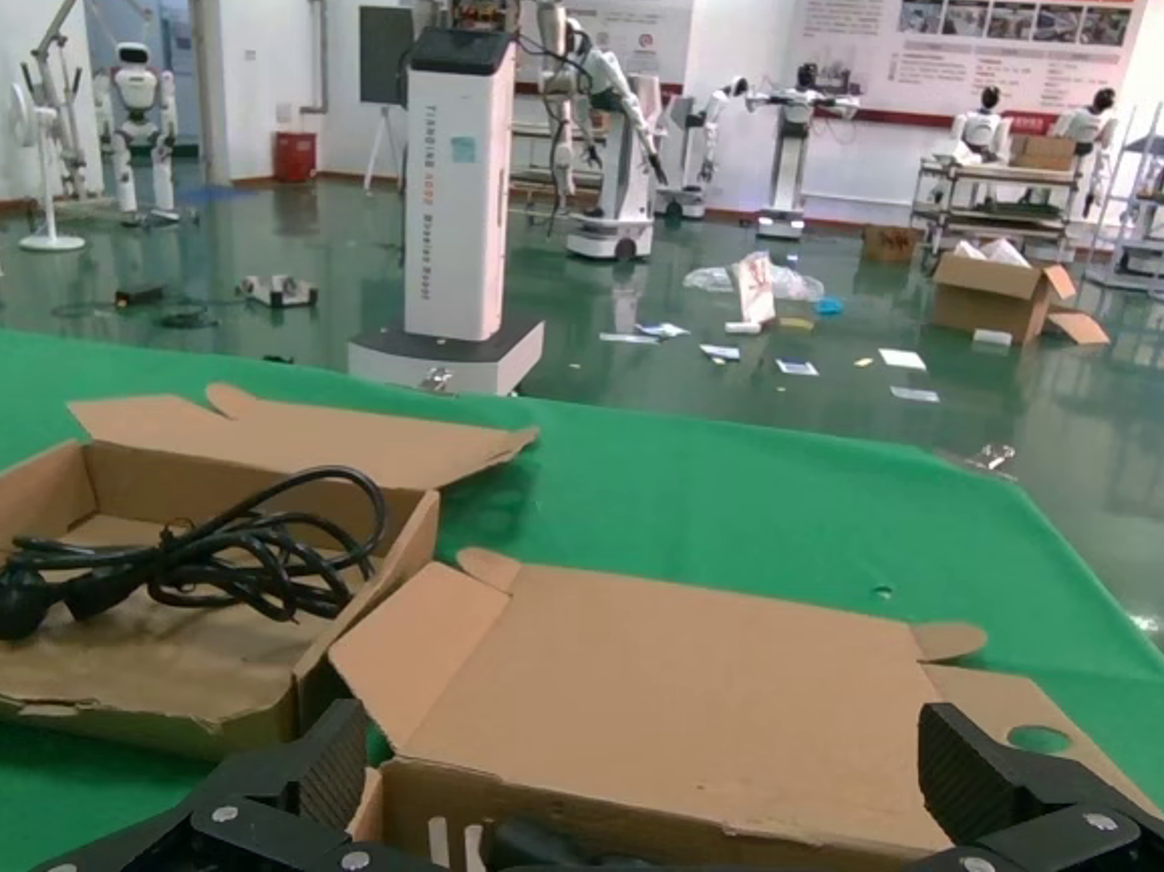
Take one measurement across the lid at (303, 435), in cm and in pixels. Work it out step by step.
True span ≈ 32.0 cm
Opposite edges: (72, 403), (502, 463)
Span in pixels = √((502 - 72)² + (463 - 403)²) = 434 px
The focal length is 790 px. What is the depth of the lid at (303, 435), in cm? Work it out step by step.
Distance = focal length × true span / span in pixels = 790 × 32.0 / 434 = 58.2 cm
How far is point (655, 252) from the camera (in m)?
6.040
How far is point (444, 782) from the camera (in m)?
0.286
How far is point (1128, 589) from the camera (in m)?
2.039
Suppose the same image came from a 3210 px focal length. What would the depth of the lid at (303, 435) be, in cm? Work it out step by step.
Distance = focal length × true span / span in pixels = 3210 × 32.0 / 434 = 236.7 cm
